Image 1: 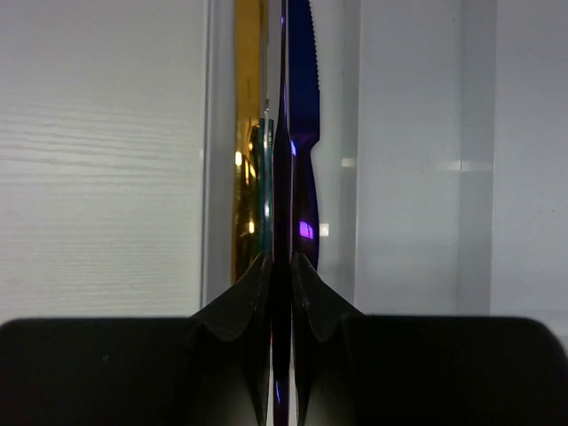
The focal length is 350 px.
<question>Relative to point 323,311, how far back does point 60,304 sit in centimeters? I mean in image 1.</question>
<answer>approximately 12.4 cm</answer>
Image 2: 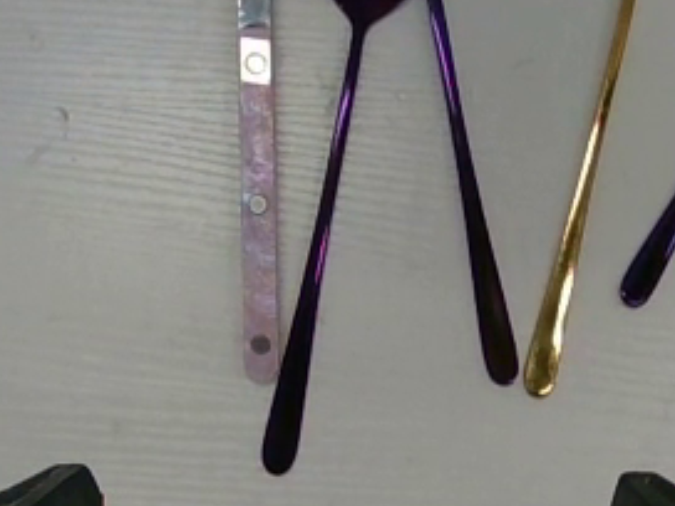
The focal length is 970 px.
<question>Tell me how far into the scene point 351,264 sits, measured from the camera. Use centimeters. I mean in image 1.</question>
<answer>approximately 21.6 cm</answer>
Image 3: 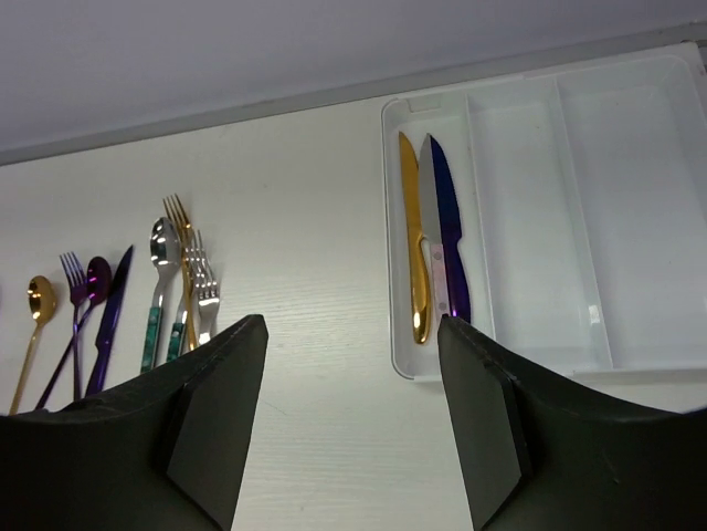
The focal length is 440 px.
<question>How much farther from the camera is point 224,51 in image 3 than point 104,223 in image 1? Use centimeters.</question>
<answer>24.6 cm</answer>
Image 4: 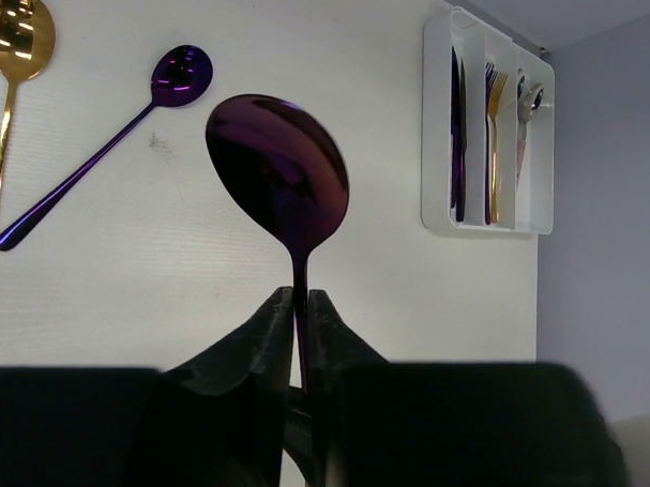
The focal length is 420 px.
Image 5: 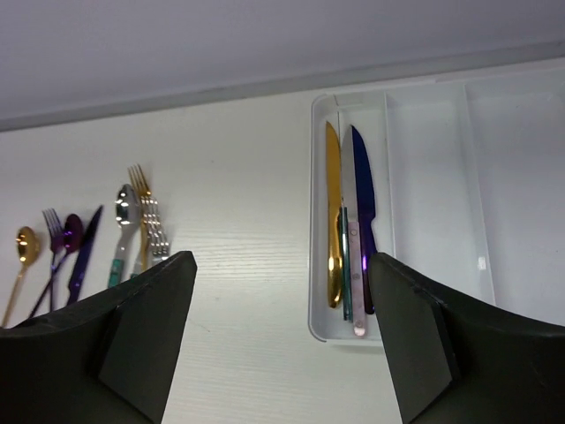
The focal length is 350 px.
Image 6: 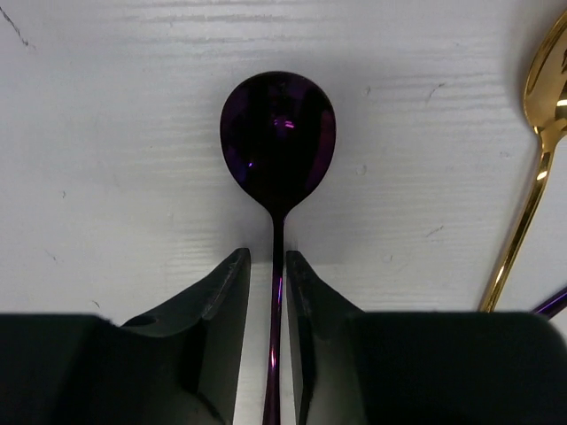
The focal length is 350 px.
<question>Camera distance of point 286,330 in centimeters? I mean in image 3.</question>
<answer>approximately 42.1 cm</answer>
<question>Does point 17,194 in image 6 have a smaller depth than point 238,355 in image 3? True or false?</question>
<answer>false</answer>
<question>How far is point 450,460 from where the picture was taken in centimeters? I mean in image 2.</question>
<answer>approximately 32.3 cm</answer>
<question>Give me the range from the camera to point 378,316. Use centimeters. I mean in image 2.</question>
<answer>approximately 32.8 cm</answer>
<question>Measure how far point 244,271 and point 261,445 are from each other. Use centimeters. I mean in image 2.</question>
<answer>approximately 5.8 cm</answer>
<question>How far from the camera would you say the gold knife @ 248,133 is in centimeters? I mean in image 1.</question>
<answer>approximately 20.4 cm</answer>
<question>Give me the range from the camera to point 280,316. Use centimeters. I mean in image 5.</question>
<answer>approximately 37.2 cm</answer>
